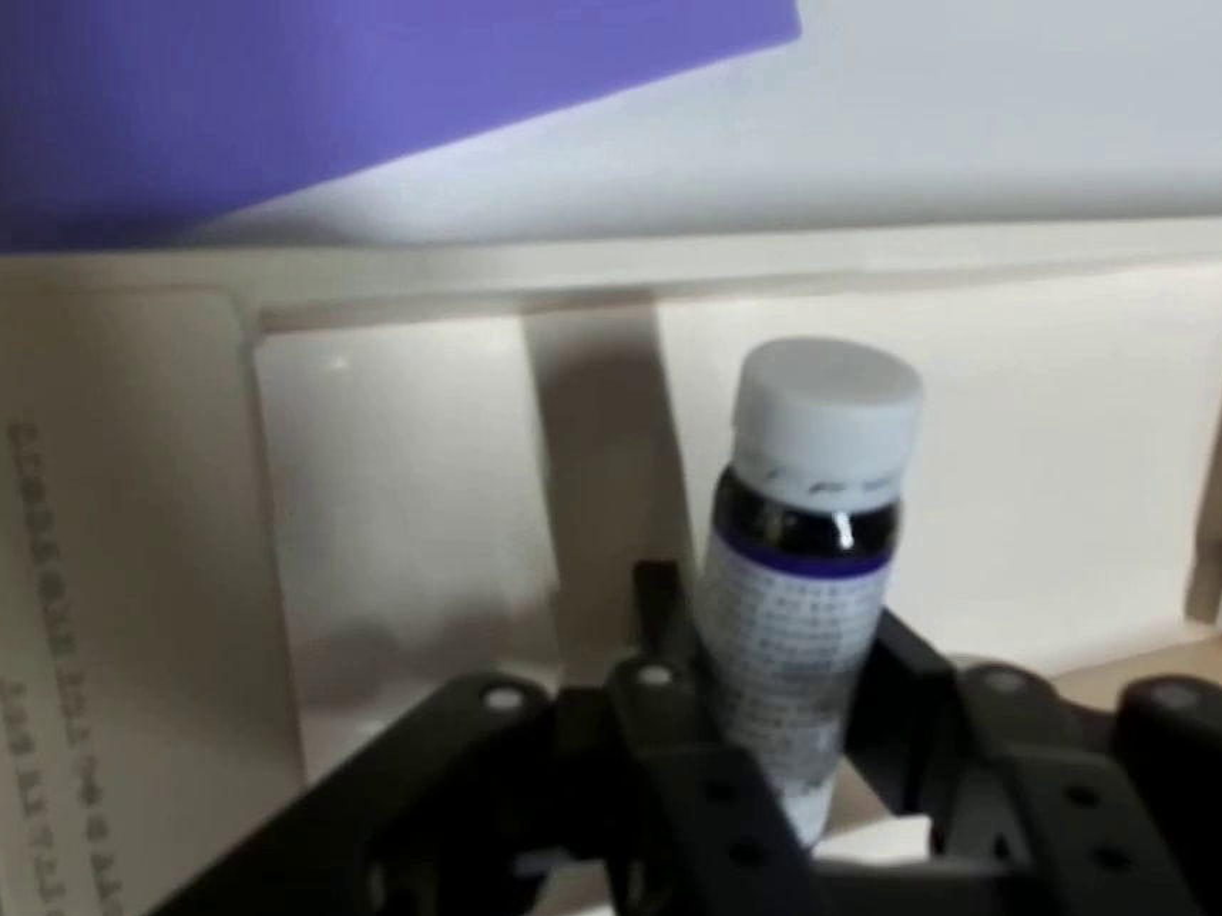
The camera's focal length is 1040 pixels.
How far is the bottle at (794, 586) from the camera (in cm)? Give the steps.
Actual size ≈ 2.4 cm
Opposite edges: (697, 564), (882, 606)
Apparent size = √((882 - 697)² + (606 - 564)²) = 190 px
Depth = focal length × actual size / apparent size = 1040 × 2.4 / 190 = 13.1 cm
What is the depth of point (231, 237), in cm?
14.1
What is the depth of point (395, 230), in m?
0.150
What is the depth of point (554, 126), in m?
0.156
